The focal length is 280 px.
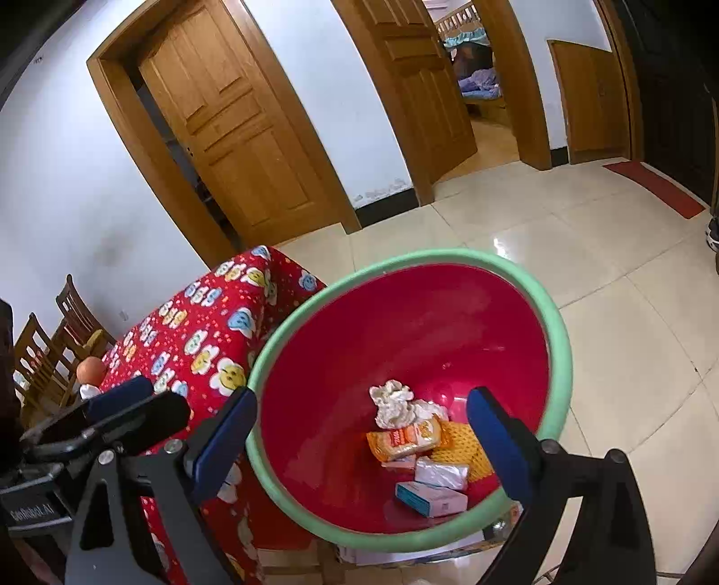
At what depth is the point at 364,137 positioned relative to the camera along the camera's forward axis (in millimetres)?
1183

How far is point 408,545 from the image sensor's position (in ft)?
0.335

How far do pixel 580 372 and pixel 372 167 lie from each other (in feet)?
4.258

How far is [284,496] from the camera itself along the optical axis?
148 mm

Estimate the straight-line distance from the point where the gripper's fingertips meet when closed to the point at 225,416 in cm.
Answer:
6.6

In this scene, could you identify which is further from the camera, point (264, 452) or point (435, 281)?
point (435, 281)

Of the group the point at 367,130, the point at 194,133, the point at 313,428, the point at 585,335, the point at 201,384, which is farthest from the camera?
the point at 194,133

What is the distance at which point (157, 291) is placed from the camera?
1630mm

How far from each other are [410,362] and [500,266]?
7.79 inches

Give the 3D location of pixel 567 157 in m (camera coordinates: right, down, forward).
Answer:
(1.390, -1.039, 1.231)

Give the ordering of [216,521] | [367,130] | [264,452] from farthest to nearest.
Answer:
[367,130], [264,452], [216,521]

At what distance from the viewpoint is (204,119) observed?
1196mm

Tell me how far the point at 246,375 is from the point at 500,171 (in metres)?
1.869

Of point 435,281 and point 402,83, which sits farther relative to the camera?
point 402,83

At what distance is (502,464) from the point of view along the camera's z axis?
0.074 meters

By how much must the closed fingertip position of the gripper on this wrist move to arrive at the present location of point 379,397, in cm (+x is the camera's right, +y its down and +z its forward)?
(2.5, 7.8, 23.2)

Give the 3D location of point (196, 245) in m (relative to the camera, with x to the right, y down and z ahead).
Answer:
(-1.015, -0.421, 1.458)

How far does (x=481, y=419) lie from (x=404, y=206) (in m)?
1.518

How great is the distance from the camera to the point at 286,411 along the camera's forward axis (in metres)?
0.247

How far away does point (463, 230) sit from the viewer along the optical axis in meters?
1.180

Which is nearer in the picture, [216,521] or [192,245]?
[216,521]

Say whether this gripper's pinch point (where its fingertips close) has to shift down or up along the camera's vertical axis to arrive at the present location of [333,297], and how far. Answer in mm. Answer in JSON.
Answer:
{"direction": "up", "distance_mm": 52}

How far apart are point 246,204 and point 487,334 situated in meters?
1.833

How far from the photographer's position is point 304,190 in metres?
1.554

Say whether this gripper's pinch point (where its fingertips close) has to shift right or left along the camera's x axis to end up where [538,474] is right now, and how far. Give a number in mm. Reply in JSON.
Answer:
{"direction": "right", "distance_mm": 50}

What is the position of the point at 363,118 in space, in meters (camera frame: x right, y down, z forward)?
(0.014, -0.953, 1.112)

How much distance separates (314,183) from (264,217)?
453 millimetres
